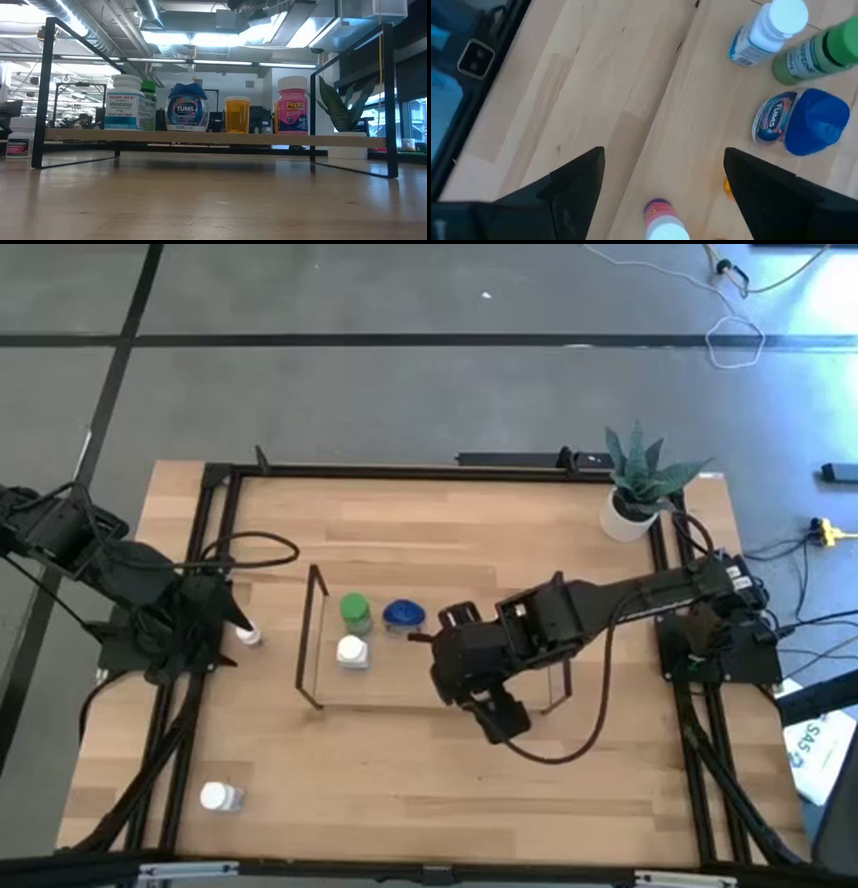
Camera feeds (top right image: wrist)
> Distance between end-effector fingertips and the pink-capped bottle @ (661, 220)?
The pink-capped bottle @ (661, 220) lies roughly 0.125 m from the fingertips.
